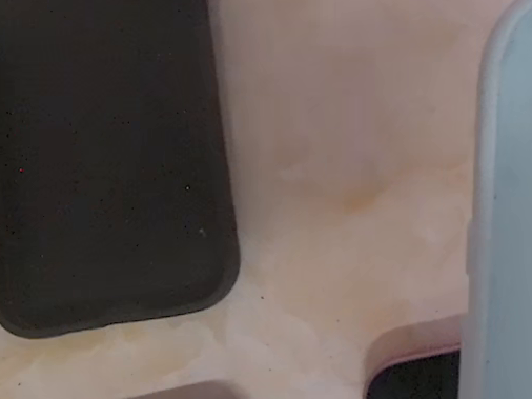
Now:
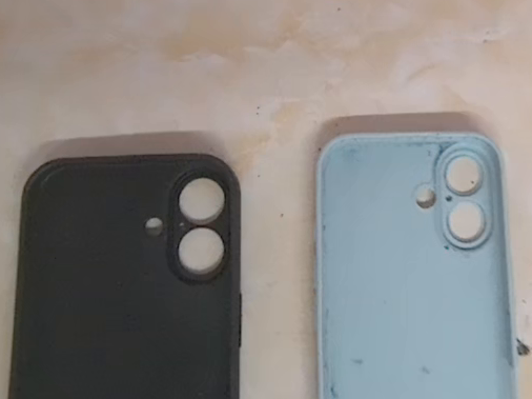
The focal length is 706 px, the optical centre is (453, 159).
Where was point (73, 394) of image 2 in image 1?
[39, 87]
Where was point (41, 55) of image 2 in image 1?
out of view
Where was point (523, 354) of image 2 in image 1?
out of view
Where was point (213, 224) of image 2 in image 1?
out of view
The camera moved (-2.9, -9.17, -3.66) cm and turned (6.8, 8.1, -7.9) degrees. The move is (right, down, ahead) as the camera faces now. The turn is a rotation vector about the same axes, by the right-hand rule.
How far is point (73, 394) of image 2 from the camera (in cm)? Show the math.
Same point in image 1: (39, 87)
Lens distortion: small, but non-square pixels can throw off triangulation
Depth ≈ 24.4 cm
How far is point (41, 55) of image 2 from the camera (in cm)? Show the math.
Same point in image 1: out of view, so can't triangulate
Depth ≈ 27.1 cm
